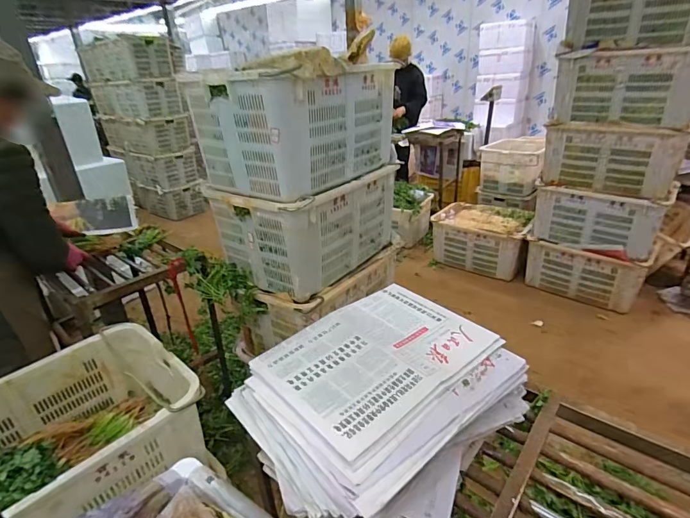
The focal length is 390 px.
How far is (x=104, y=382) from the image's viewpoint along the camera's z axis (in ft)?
3.903

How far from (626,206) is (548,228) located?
435 millimetres

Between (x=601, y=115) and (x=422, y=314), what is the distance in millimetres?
2120

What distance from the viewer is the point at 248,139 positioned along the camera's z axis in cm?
114.5

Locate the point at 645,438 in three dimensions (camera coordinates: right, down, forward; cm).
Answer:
(53.8, 32.2, 70.0)

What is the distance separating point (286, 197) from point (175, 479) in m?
0.753

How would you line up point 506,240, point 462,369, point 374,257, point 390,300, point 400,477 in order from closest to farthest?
point 400,477 < point 462,369 < point 390,300 < point 374,257 < point 506,240

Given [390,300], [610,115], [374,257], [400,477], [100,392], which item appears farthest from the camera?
[610,115]

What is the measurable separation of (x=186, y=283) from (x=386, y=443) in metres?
1.139

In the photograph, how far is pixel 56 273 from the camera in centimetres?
139.3

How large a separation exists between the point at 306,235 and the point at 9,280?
2.782 feet

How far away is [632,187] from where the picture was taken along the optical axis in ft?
7.378

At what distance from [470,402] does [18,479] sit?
99.9 centimetres

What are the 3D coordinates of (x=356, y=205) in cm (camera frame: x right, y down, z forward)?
(4.1, -19.5, 142.2)

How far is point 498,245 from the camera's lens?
9.131 ft

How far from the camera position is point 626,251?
7.763 feet

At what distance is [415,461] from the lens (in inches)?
21.13

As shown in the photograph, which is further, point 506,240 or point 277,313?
point 506,240

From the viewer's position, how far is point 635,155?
217.2 cm

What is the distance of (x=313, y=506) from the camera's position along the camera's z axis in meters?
0.515

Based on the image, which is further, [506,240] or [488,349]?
[506,240]

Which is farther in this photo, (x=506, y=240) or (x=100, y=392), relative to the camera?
(x=506, y=240)

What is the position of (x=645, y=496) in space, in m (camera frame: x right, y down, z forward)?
(0.477, 0.377, 0.621)
